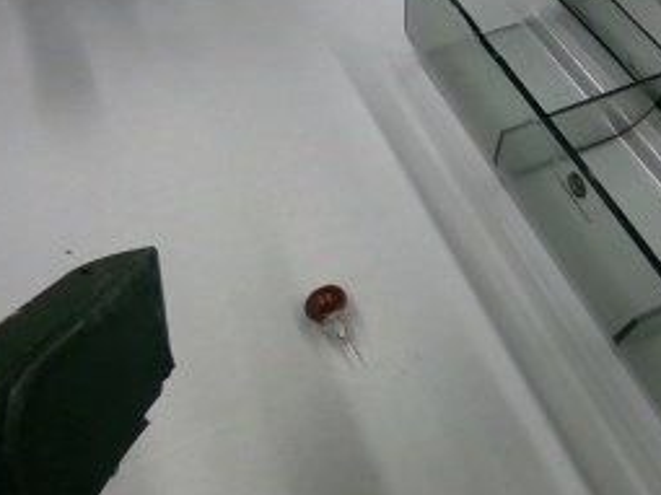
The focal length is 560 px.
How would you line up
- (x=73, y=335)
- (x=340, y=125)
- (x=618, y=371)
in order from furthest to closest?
(x=340, y=125)
(x=618, y=371)
(x=73, y=335)

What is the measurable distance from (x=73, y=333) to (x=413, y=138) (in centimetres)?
13.6

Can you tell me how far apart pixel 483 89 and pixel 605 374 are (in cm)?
8.2

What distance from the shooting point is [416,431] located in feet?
0.456

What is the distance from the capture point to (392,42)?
0.669 feet

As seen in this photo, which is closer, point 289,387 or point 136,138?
point 289,387

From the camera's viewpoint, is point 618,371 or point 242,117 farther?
point 242,117

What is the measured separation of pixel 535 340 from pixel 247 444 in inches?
3.09

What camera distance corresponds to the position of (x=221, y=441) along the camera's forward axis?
143mm

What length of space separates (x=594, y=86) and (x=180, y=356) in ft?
0.520

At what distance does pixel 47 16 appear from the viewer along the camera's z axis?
0.223 m

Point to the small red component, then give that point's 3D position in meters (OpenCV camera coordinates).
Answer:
[325,304], at (-0.001, 0.015, 0.147)

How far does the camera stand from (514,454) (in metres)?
0.134

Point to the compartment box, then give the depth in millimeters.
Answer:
(620,117), 163 millimeters

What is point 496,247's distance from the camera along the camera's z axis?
6.31 inches

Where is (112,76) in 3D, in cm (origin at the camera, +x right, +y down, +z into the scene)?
(-7.6, -6.1, 20.6)

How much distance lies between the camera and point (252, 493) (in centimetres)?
13.6

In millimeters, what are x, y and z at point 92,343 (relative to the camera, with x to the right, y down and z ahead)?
(-27, 11, 69)

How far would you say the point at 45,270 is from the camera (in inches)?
6.70
